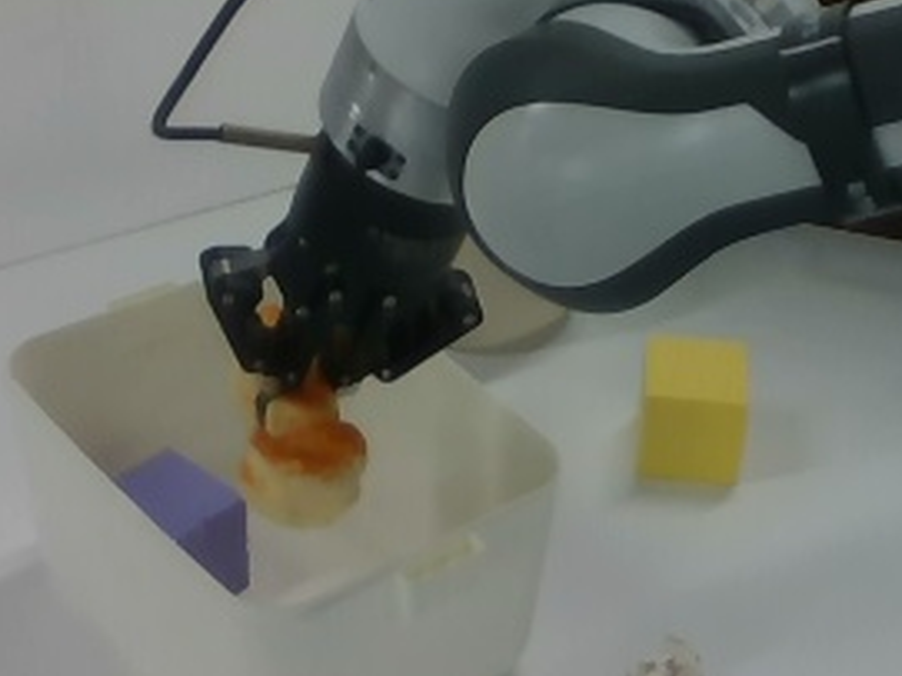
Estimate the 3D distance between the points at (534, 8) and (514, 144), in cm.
10.3
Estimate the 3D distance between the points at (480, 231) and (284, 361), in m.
0.247
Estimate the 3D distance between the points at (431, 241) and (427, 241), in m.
0.001
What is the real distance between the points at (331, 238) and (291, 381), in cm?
10.6
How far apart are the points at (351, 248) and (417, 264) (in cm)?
2.9
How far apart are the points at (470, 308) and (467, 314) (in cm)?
0.4
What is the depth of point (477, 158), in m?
0.673
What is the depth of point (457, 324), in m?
0.919
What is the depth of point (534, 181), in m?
0.662
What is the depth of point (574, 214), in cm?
66.2
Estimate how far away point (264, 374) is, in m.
0.919
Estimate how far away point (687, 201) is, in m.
0.655
